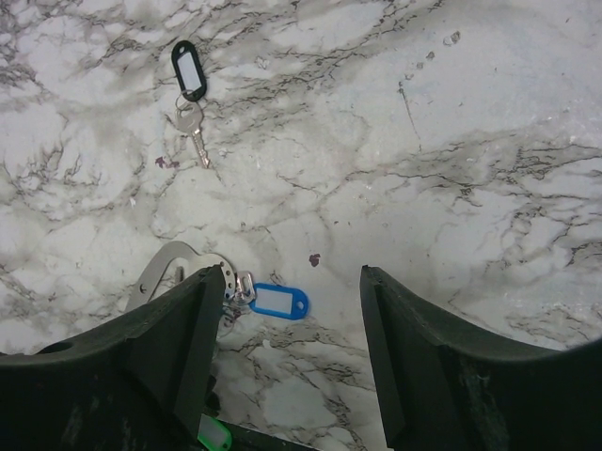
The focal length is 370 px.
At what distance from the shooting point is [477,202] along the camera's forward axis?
0.688 feet

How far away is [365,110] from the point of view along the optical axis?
0.230 metres

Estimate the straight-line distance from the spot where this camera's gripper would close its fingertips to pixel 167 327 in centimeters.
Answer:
6.4

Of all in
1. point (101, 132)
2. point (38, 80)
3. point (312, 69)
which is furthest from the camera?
point (38, 80)

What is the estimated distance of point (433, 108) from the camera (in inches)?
8.45

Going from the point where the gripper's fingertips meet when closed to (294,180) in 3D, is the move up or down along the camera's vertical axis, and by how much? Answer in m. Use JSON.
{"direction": "up", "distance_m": 0.052}

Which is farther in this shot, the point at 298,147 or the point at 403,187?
the point at 298,147

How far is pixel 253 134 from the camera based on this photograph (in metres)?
0.263

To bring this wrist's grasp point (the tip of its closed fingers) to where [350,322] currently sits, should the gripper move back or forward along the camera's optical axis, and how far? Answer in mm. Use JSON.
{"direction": "forward", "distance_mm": 97}

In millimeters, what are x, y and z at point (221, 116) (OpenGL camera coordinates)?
(-61, 82, -272)

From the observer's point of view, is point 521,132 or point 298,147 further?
point 298,147

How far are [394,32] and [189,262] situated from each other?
0.219 meters

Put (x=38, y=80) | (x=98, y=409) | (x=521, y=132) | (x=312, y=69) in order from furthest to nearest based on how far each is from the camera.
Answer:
(x=38, y=80) → (x=312, y=69) → (x=521, y=132) → (x=98, y=409)

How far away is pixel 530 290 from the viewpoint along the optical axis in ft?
0.666

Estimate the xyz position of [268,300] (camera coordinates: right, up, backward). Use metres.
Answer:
(-0.026, -0.052, -0.268)

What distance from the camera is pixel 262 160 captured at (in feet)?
0.858

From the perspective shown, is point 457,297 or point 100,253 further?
point 100,253

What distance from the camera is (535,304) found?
20.2 cm

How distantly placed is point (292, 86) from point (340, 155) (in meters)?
0.059

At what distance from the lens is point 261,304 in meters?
0.270

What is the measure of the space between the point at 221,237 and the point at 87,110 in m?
0.179

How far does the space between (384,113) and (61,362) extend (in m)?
0.211

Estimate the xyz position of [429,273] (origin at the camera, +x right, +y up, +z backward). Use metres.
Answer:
(0.076, -0.028, -0.224)

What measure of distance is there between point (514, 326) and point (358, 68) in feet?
0.588

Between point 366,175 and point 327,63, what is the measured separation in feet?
0.252

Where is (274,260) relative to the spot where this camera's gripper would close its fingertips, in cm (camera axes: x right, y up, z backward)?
(-1.5, -0.4, -11.6)

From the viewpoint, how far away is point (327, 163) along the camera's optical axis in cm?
24.3
